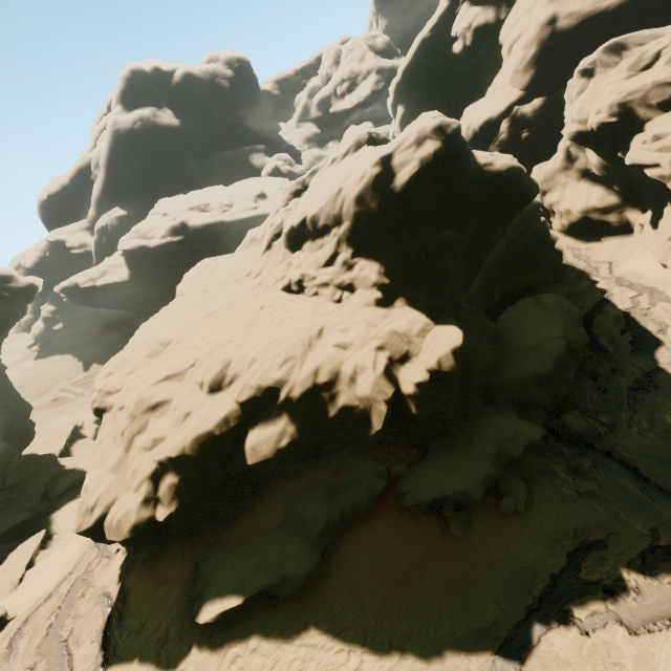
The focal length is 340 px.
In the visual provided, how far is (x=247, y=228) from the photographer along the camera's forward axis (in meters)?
46.1

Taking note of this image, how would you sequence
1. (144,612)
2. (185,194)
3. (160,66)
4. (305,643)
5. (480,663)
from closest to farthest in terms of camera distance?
(480,663)
(305,643)
(144,612)
(185,194)
(160,66)

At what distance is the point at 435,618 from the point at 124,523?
10.3m

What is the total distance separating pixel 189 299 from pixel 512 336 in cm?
1775

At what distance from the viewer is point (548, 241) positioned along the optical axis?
20469 millimetres

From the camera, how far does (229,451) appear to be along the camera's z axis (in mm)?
11773

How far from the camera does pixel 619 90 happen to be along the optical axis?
17.9 metres

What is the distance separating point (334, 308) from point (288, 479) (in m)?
6.75

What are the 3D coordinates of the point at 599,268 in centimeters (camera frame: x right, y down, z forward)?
(1701, -429, 2164)

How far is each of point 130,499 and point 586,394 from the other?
1744 cm

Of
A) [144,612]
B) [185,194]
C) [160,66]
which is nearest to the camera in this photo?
[144,612]

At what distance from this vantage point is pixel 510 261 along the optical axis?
18812mm

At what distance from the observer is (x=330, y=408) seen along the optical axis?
10477 millimetres

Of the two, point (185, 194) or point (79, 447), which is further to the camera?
point (185, 194)

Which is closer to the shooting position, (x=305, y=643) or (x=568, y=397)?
(x=305, y=643)

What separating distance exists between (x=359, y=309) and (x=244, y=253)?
12.7m

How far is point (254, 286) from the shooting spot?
18.2m

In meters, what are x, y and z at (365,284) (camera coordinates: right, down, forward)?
(1.14, -1.93, 12.76)

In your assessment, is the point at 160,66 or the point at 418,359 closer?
the point at 418,359

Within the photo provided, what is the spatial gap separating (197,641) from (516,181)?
62.0 ft

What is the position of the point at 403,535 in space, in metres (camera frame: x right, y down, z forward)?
(2.14, 6.33, 10.62)

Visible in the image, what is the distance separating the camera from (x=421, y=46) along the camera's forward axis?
36062 mm

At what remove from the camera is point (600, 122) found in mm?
18484
